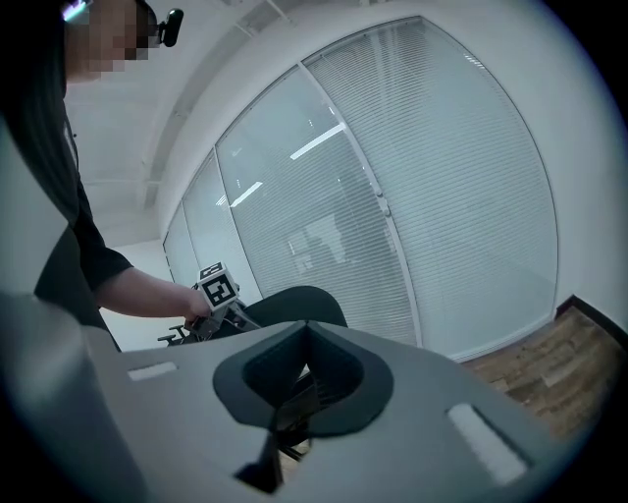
What depth would a depth sensor at the camera report for the point at (356, 193), in feet?
Answer:
2.6 ft.
the depth at the point at (221, 142), in feet?
Answer:
4.0 ft.
what depth is the point at (288, 255) at
Answer in feet.
Answer:
3.5 ft.
Can you tell me whether the point at (210, 243) or the point at (217, 180) is closer to the camera?
Answer:
The point at (217, 180).
Quick one: depth of the point at (226, 156), in feet?
Answer:
4.0 ft.
Distance of the point at (267, 114) from the lens, in feet?
Answer:
3.1 ft.
